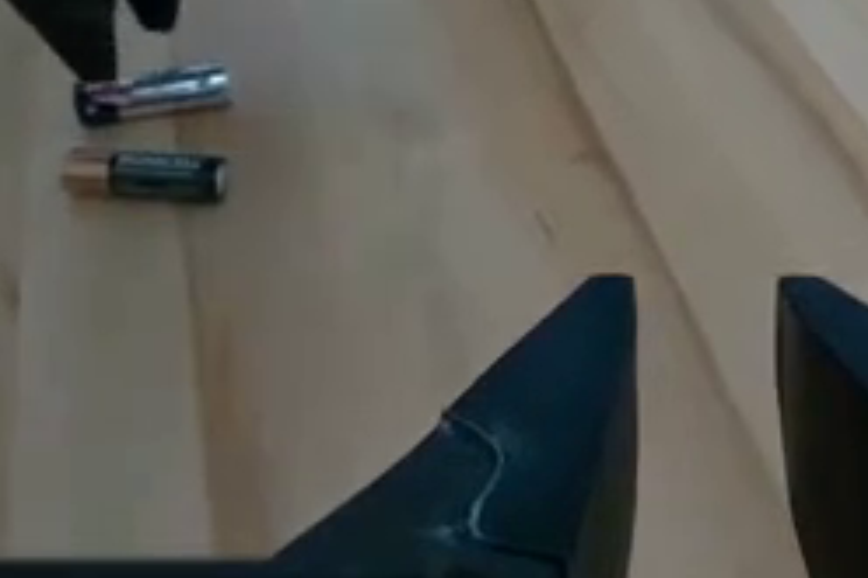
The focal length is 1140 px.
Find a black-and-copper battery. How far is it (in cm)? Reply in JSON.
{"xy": [180, 89], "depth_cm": 38.2}
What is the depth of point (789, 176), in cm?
38.2
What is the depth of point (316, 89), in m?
0.401
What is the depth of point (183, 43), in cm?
41.5
